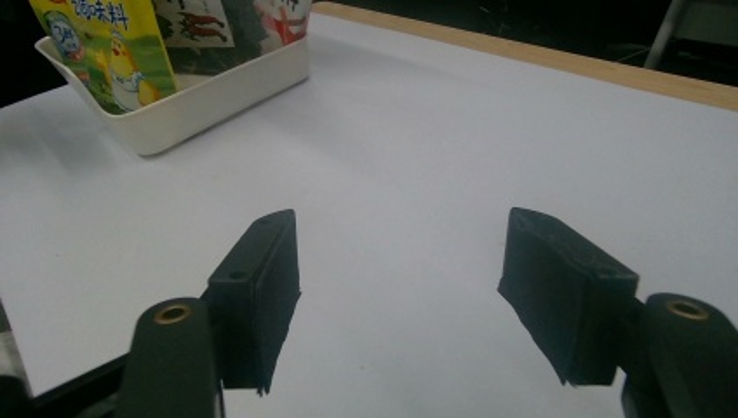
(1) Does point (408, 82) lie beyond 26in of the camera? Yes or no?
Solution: no
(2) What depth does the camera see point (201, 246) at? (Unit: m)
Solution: 0.277m
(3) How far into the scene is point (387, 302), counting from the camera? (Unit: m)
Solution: 0.229m
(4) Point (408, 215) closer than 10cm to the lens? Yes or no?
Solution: no
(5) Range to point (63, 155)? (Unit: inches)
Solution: 15.2in
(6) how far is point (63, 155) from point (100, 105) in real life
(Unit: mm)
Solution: 70mm
